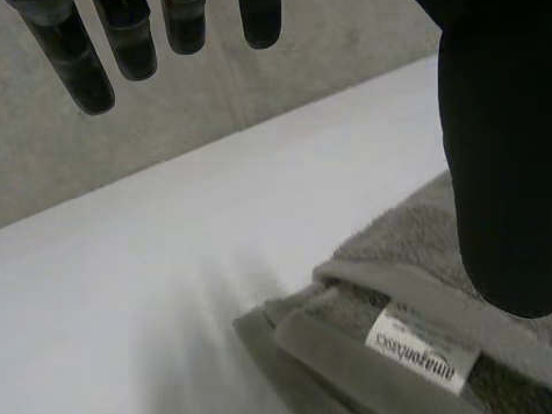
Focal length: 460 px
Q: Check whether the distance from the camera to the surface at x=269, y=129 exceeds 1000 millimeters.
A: No
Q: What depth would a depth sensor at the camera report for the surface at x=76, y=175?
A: Approx. 646 millimeters
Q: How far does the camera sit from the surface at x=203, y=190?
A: Approx. 560 millimeters
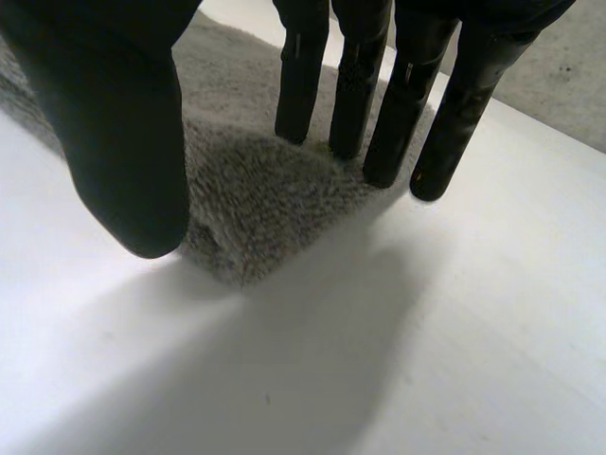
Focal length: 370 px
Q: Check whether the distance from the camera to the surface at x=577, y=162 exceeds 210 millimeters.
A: Yes
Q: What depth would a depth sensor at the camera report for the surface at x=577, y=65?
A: Approx. 532 millimeters
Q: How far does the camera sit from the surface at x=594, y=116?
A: Approx. 537 millimeters
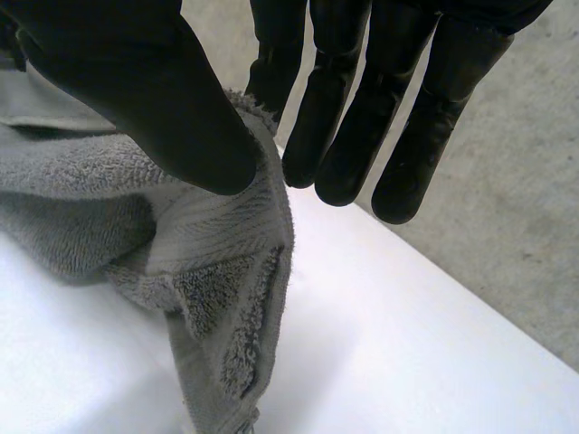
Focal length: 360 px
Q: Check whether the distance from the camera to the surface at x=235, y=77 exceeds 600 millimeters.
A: Yes
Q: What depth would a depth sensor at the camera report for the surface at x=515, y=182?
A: Approx. 574 millimeters
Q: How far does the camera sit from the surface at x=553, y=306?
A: Approx. 574 millimeters
